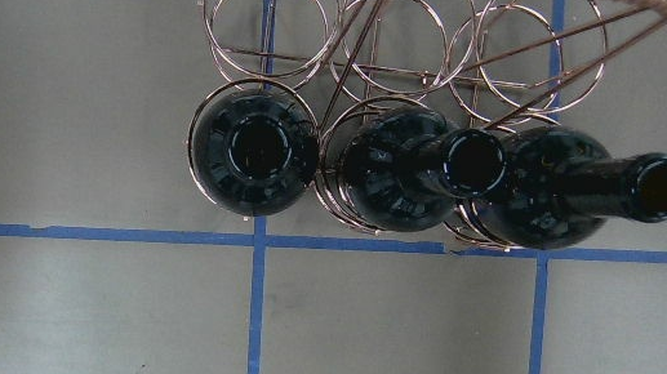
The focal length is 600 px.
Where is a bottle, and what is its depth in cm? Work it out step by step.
Pixel: (561, 187)
Edges: (565, 128), (565, 245)
Size in pixels = 245 - 128 = 117 px
Real size ~ 6.4 cm
Distance = focal length * real size / size in pixels = 600 * 6.4 / 117 = 32.8 cm
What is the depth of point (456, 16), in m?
0.49
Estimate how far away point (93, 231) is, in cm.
49.4
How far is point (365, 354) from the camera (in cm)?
50.4
